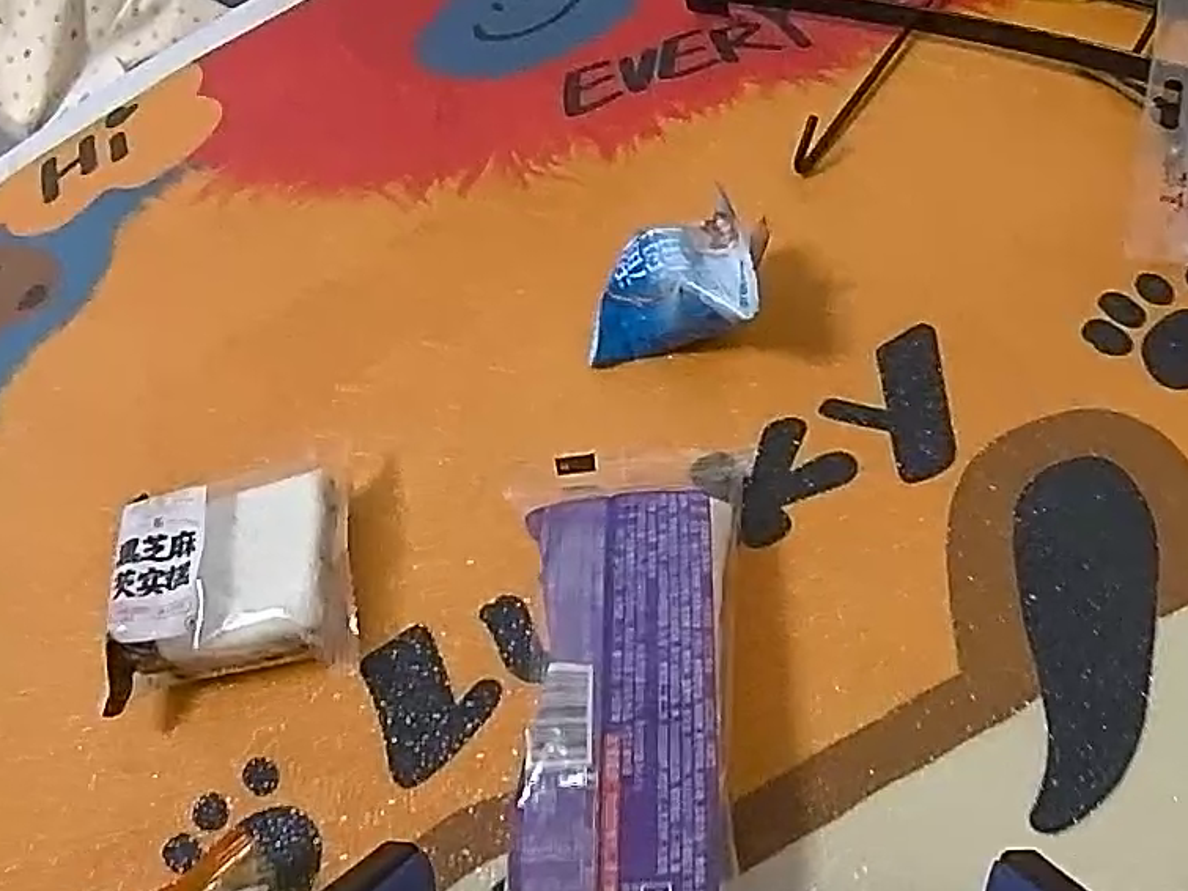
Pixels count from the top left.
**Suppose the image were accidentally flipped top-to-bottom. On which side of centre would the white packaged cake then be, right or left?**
left

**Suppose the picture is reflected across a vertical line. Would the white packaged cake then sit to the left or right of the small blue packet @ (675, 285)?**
right

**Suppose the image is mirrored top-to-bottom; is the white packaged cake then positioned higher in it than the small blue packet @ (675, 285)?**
yes

